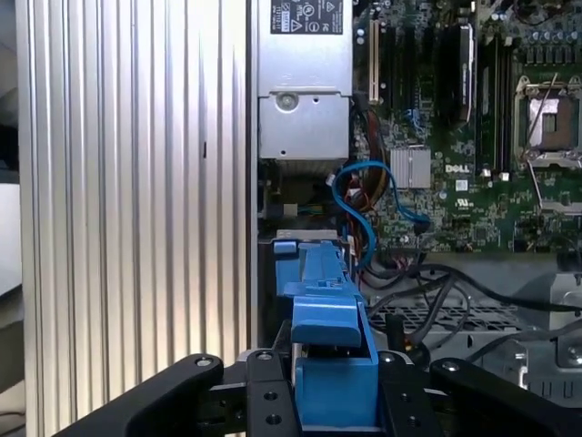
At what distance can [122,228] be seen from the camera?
418 mm

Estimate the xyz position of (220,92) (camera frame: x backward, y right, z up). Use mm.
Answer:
(-417, -81, 152)

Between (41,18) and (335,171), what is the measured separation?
390 millimetres

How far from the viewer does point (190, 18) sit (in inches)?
16.29

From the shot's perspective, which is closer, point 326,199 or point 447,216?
point 326,199

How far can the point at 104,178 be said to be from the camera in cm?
42.0

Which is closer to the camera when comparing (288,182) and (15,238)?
(288,182)

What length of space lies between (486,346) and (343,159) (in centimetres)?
20.6

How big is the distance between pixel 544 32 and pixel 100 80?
1.642 feet

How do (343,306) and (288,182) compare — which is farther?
(288,182)

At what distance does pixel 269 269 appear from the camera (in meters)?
0.273

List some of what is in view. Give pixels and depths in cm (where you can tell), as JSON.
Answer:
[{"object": "blue cable", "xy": [349, 208]}, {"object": "disk", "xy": [323, 310], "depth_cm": 11.2}]

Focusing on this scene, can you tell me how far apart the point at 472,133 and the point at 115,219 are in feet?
1.365

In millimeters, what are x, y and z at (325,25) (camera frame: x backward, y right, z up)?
(-248, 24, 137)

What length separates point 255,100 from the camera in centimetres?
24.6

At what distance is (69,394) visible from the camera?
421 millimetres

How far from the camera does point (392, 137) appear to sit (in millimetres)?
393

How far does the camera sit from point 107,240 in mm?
415
